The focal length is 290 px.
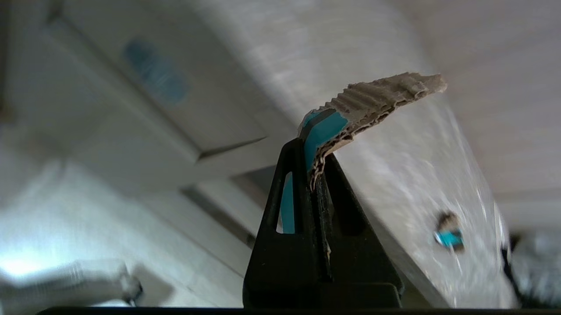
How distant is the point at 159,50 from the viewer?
34.8 centimetres

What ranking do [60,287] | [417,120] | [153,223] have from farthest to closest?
[153,223], [60,287], [417,120]

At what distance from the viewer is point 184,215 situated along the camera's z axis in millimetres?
1050

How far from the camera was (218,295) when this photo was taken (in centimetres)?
112.7

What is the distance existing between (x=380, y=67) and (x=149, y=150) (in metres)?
0.46

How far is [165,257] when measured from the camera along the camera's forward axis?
100.8 centimetres

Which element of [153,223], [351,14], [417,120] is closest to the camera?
[351,14]

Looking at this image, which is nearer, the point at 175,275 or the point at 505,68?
the point at 505,68

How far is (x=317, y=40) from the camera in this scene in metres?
0.32

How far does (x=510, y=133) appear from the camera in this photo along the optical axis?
2.412ft

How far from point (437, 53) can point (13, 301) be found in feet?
3.98

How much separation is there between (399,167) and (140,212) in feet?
2.85

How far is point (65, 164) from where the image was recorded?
84.2 centimetres

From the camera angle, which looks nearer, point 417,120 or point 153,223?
point 417,120

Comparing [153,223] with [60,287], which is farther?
[153,223]

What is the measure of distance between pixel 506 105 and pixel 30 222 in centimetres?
127.3

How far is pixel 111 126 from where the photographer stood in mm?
549

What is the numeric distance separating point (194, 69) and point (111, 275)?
2.715 ft

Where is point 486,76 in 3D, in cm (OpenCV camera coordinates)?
(47.8, -19.6, 65.6)

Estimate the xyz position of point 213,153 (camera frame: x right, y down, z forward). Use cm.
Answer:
(-11.9, -1.3, 50.2)

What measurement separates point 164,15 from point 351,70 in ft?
0.76

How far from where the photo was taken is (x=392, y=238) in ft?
1.31

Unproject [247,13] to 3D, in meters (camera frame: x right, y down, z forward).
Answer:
(-0.029, -0.127, 0.244)
